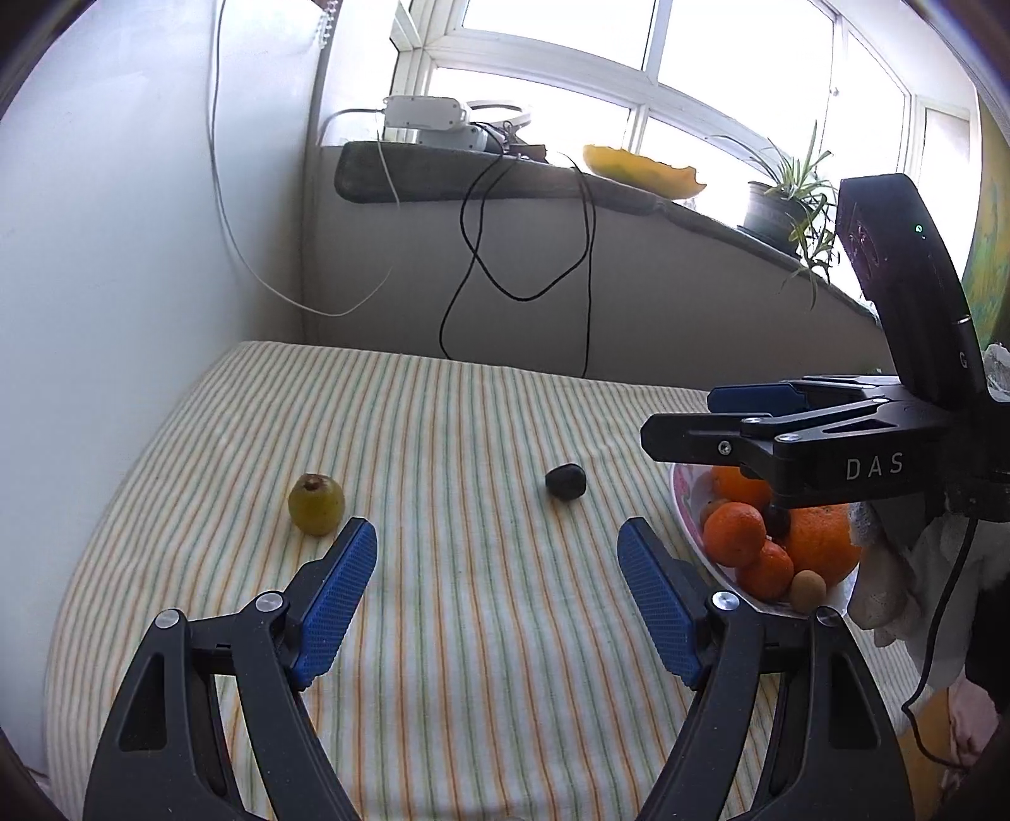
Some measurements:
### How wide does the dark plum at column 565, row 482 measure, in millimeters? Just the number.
27

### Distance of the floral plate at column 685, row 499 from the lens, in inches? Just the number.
9.0

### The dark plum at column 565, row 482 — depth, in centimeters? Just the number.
23.5

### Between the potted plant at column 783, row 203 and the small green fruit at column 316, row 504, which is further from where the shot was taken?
potted plant

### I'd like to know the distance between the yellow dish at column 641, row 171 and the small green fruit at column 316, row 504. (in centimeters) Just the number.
56.6

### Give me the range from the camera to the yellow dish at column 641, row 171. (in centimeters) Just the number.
44.7

